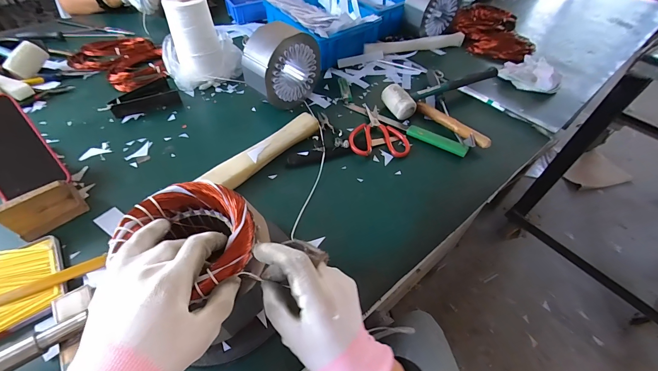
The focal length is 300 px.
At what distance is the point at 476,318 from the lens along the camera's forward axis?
1.063 meters

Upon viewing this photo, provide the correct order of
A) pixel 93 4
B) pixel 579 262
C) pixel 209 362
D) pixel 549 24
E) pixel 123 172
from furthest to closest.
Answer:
pixel 549 24
pixel 579 262
pixel 93 4
pixel 123 172
pixel 209 362

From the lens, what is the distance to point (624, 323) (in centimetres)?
112.8

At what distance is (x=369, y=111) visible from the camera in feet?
2.044

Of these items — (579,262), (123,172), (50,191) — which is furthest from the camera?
(579,262)

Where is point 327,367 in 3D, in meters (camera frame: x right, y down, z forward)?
(-0.002, 0.150, 0.247)

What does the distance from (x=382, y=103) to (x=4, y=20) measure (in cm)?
260.8

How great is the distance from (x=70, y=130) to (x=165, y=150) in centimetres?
20.0

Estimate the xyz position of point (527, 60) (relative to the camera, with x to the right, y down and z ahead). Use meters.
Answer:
(0.468, -0.294, 0.702)

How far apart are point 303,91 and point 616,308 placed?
1408 mm

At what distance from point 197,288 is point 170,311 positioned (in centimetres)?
3.9

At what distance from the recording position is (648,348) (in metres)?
0.999

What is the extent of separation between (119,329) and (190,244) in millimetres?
71

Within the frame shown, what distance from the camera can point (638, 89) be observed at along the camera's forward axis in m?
0.749

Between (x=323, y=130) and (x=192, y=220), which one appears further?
(x=323, y=130)

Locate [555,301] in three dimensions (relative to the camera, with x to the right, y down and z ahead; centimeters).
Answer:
(85.1, 43.6, 112.1)

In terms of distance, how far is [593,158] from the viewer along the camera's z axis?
1.390 meters

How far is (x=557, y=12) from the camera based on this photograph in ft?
6.303

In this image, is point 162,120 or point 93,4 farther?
point 93,4

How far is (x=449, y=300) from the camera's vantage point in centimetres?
108.8

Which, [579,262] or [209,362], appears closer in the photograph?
[209,362]

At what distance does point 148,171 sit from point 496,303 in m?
1.205

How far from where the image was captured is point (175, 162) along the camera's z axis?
0.537 meters
